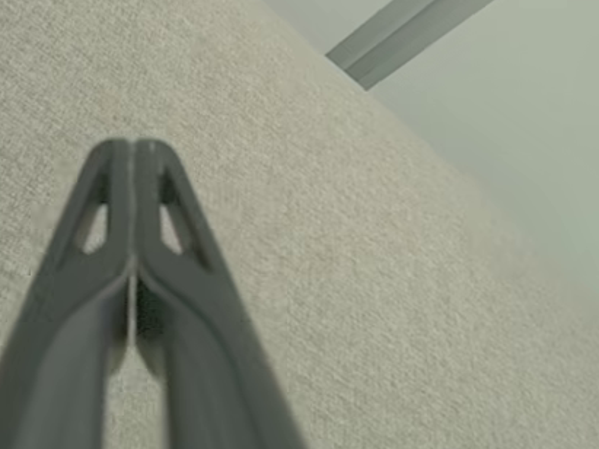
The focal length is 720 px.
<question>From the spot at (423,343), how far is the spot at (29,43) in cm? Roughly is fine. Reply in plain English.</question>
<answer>Best guess: 21cm.</answer>
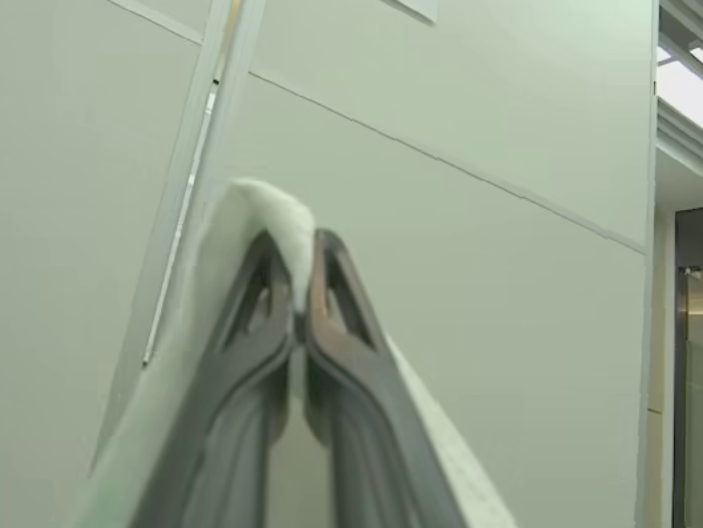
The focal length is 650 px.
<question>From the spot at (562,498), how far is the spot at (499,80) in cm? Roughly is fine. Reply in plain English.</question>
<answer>Best guess: 72cm.</answer>
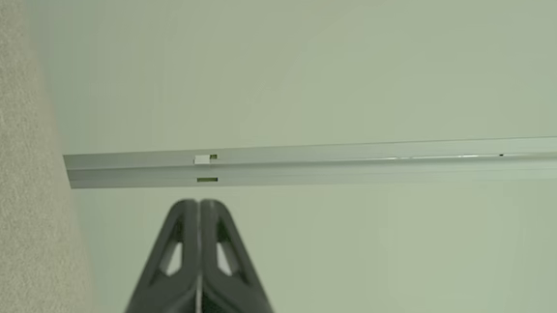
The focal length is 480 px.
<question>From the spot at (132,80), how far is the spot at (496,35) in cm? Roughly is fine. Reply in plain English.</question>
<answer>Best guess: 48cm.</answer>
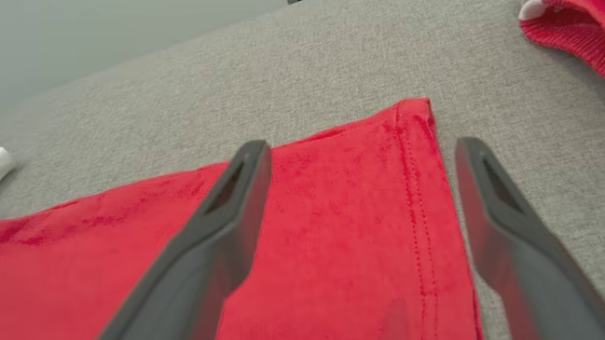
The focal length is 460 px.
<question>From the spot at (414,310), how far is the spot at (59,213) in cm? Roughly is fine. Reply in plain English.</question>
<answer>Best guess: 20cm.</answer>
